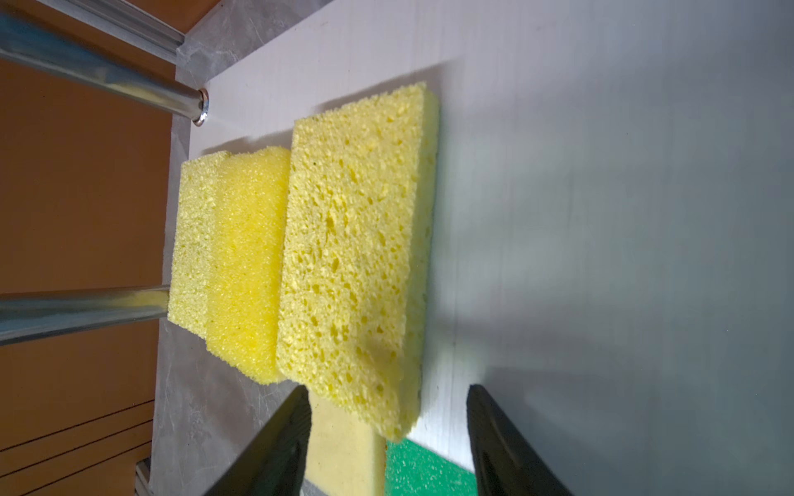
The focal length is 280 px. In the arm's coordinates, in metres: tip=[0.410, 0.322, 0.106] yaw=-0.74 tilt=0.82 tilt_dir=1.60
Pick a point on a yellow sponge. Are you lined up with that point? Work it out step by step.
Yellow sponge: pixel (246, 245)
Where the gripper would land if lowered straight down: (395, 392)
Error right in the image ~ -0.098 m
Error up in the image ~ 0.054 m
Image right, in the arm's axes = (cos(yaw), sin(yaw)) = (cos(-0.74), sin(-0.74)) = (0.738, -0.674)
Image up, in the arm's axes = (-sin(yaw), cos(yaw)) = (0.674, 0.738)
Move = error right * image right + error up * image up = -0.098 * (0.738, -0.674) + 0.054 * (0.674, 0.738) = (-0.036, 0.106) m
New position = tip + move = (0.410, 0.322) + (-0.036, 0.106) = (0.374, 0.428) m
Distance to move = sqrt((-0.036)**2 + 0.106**2) = 0.112 m
Lined up (within 0.02 m)? 0.112 >= 0.02, so no
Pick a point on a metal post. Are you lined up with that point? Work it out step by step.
Metal post: pixel (144, 302)
Where the gripper would land if lowered straight down: (395, 392)
Error right in the image ~ -0.227 m
Error up in the image ~ 0.016 m
Image right, in the arm's axes = (cos(yaw), sin(yaw)) = (cos(-0.74), sin(-0.74)) = (0.738, -0.674)
Image up, in the arm's axes = (-sin(yaw), cos(yaw)) = (0.674, 0.738)
Move = error right * image right + error up * image up = -0.227 * (0.738, -0.674) + 0.016 * (0.674, 0.738) = (-0.157, 0.165) m
New position = tip + move = (0.410, 0.322) + (-0.157, 0.165) = (0.253, 0.487) m
Distance to move = sqrt((-0.157)**2 + 0.165**2) = 0.228 m
Lined up (within 0.02 m)? 0.228 >= 0.02, so no
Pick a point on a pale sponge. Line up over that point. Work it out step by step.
Pale sponge: pixel (362, 180)
Where the gripper would land if lowered straight down: (395, 392)
Error right in the image ~ -0.016 m
Error up in the image ~ 0.075 m
Image right, in the arm's axes = (cos(yaw), sin(yaw)) = (cos(-0.74), sin(-0.74)) = (0.738, -0.674)
Image up, in the arm's axes = (-sin(yaw), cos(yaw)) = (0.674, 0.738)
Move = error right * image right + error up * image up = -0.016 * (0.738, -0.674) + 0.075 * (0.674, 0.738) = (0.039, 0.066) m
New position = tip + move = (0.410, 0.322) + (0.039, 0.066) = (0.449, 0.388) m
Distance to move = sqrt(0.039**2 + 0.066**2) = 0.077 m
Lined up already (within 0.02 m)? 0.077 >= 0.02, so no
